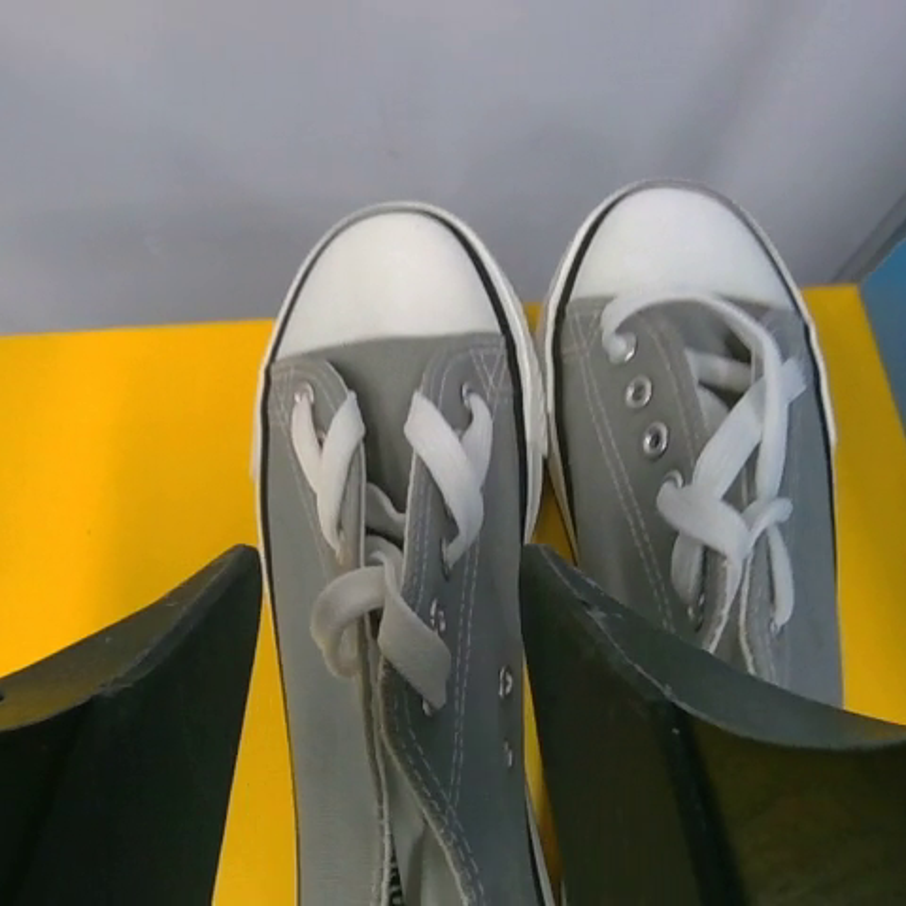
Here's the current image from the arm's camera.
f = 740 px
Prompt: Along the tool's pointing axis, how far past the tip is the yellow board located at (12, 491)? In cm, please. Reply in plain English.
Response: Ignoring sideways offset, the yellow board is ahead of the fingertips along the gripper's axis by 7.4 cm.

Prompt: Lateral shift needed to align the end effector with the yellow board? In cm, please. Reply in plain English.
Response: I need to move sideways to line up with the yellow board, and the move is 13.2 cm to the left.

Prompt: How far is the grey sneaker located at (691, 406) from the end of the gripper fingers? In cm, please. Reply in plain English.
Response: From the end effector fingertips to the grey sneaker located at (691, 406) it is 8.9 cm.

